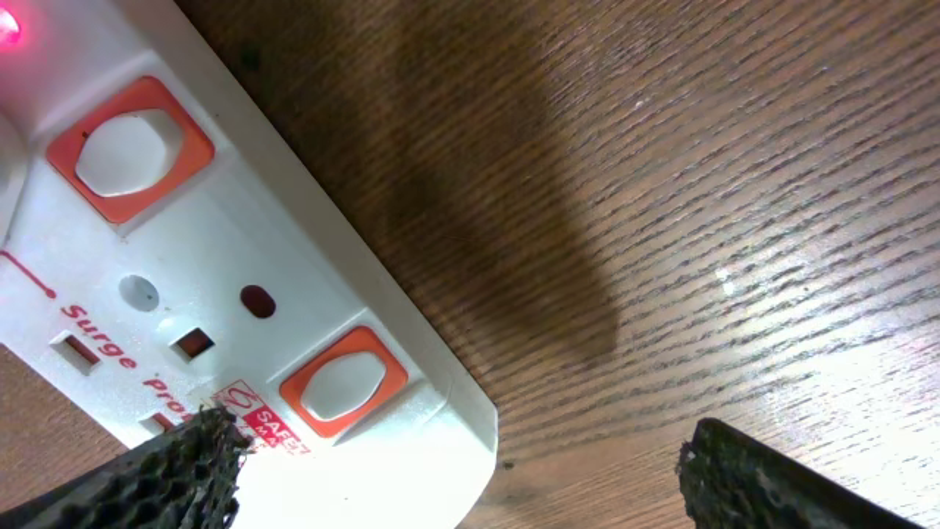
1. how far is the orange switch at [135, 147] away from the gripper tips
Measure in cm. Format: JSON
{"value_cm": 7.7}
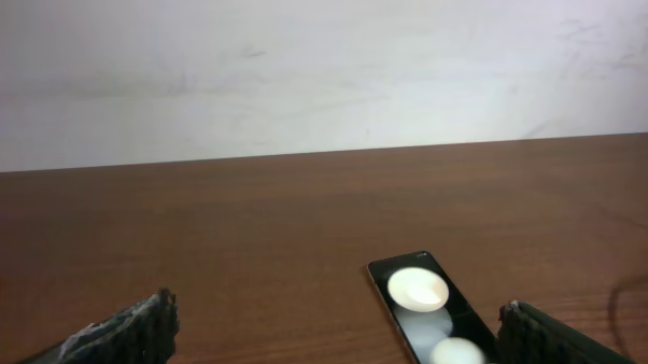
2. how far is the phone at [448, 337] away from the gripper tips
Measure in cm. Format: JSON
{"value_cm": 22.3}
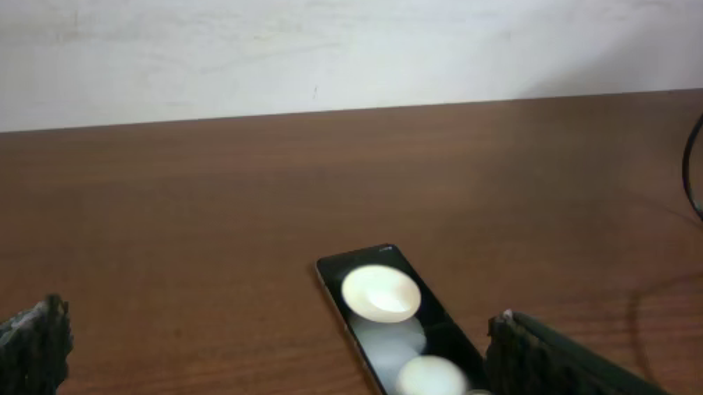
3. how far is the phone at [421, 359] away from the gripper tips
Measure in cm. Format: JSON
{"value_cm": 22.1}
